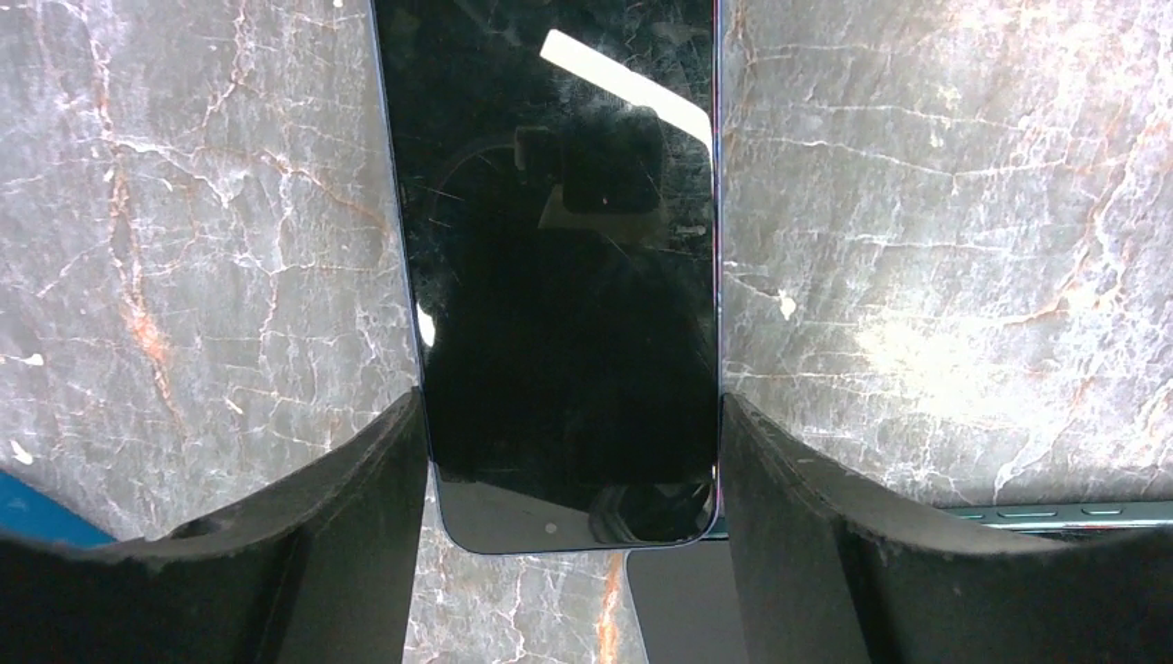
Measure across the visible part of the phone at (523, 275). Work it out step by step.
Physical size ≈ 7.0 cm
Edges: (408, 277), (715, 274)
Apparent size = √((715 - 408)² + (277 - 274)²) = 307 px
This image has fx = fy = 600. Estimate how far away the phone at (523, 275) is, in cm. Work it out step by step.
Distance from the camera = focal length · physical size / apparent size = 600 · 7.0 / 307 = 13.7 cm
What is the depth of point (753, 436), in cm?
11.3
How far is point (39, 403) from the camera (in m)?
0.220
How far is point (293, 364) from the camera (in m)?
0.184
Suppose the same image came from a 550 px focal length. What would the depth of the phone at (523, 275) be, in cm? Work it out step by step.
Distance from the camera = focal length · physical size / apparent size = 550 · 7.0 / 307 = 12.5 cm
